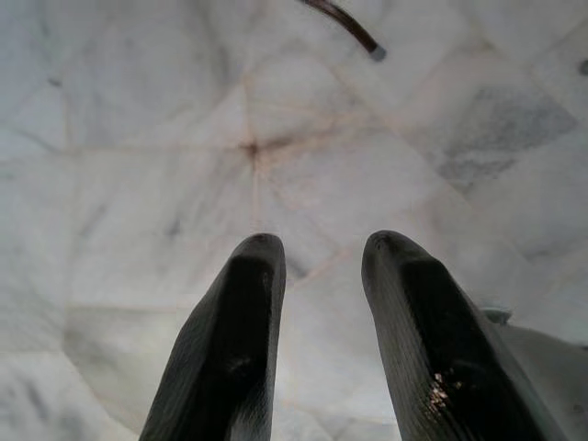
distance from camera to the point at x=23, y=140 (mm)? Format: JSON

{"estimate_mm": 821}

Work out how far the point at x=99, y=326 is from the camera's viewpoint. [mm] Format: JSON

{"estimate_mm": 766}

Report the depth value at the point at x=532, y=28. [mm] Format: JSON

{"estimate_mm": 794}

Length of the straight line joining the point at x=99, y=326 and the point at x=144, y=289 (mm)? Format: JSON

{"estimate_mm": 128}

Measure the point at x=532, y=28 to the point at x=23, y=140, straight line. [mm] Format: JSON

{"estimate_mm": 1134}

